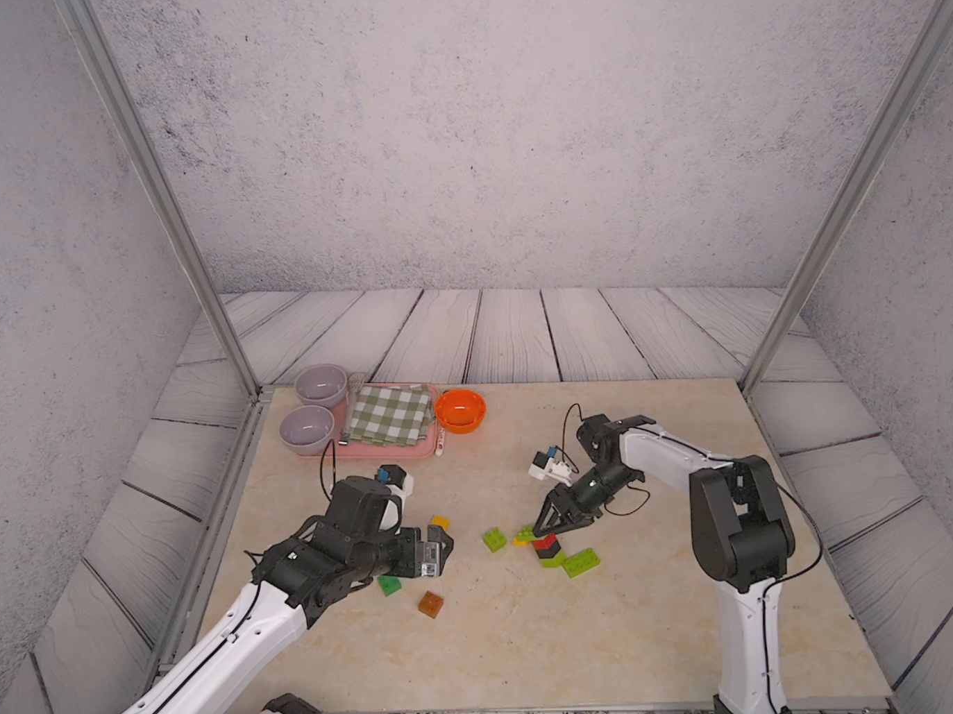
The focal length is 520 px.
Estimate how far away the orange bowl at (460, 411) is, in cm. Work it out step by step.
True size ≈ 11.4 cm
Opposite edges: (434, 411), (486, 411)
Size in the image = 486 - 434 = 52 px
Depth = focal length · true size / size in the image = 520 · 11.4 / 52 = 114.0 cm
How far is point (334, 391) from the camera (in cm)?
115.7
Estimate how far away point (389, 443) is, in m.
1.12
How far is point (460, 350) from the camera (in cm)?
119.7
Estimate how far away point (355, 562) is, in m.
0.61
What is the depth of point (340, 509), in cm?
58.8
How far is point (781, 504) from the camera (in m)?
0.59
